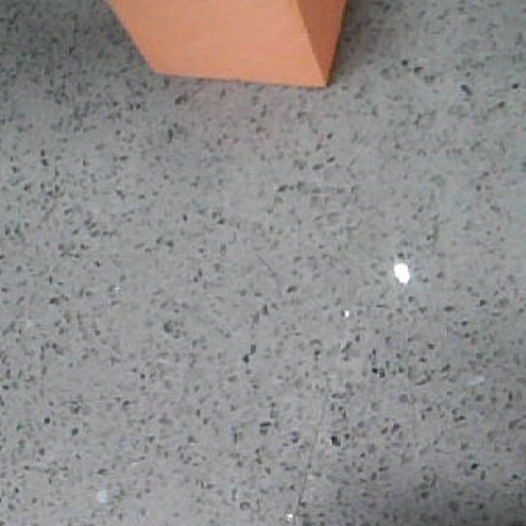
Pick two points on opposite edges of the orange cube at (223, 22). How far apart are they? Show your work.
Physical size ≈ 7.0 cm
Edge pixels: (122, 22), (341, 22)
Apparent size = 341 - 122 = 219 px
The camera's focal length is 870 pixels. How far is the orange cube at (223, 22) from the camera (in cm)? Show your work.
Distance from the camera = focal length × physical size / apparent size = 870 × 7.0 / 219 = 27.8 cm
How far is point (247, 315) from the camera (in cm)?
27.6
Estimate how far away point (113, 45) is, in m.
0.312
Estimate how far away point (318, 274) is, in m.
0.274
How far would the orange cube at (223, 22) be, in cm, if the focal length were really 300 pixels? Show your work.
Distance from the camera = focal length × physical size / apparent size = 300 × 7.0 / 219 = 9.6 cm
